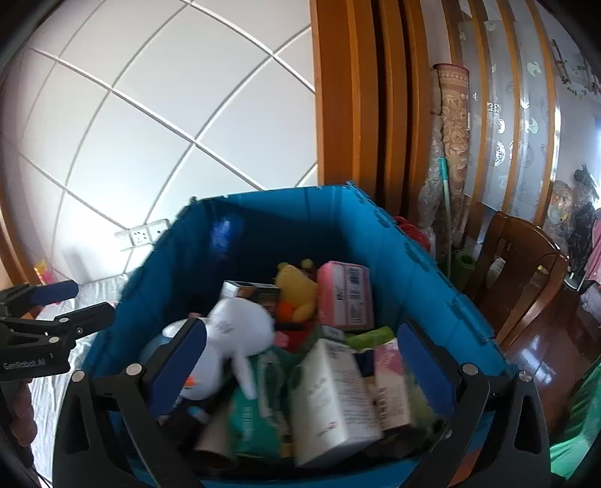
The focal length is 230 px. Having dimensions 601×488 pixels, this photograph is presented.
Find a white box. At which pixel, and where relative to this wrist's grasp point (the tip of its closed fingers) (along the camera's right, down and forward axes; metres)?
(330, 405), offset (0.022, 0.083, 0.023)

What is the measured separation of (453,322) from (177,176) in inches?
34.04

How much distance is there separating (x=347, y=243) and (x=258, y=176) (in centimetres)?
46.6

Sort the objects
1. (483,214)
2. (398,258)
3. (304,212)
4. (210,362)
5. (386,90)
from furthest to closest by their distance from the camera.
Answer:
(483,214) > (386,90) > (304,212) > (398,258) > (210,362)

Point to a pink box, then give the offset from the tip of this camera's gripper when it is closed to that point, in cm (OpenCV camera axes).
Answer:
(346,295), offset (7.5, 3.4, 24.6)

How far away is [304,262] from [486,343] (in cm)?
48.1

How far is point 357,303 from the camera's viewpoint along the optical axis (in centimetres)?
37.7

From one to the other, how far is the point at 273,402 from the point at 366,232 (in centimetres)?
34.7

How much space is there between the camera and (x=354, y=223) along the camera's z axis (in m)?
0.505

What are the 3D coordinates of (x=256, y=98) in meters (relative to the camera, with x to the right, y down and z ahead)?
(-0.152, -0.544, 0.665)

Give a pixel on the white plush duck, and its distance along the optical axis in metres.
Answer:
[237,338], 0.188 metres

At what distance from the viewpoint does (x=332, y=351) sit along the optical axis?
206 mm

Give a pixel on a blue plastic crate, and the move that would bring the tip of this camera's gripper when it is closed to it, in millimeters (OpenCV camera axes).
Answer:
(431, 270), offset (156, -17, 115)

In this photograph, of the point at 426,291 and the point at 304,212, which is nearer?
the point at 426,291

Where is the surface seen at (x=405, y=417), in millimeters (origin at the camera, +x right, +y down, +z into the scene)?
(86, 134, 140)

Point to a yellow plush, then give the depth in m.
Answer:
(296, 293), 0.413 m

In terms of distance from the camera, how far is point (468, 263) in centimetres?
108.7

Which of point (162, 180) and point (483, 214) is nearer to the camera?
point (162, 180)

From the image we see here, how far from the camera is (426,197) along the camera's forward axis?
0.923 meters

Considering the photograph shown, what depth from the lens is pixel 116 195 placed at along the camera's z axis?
2.111 feet

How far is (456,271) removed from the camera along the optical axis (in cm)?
108.5

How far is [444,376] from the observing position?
6.1cm
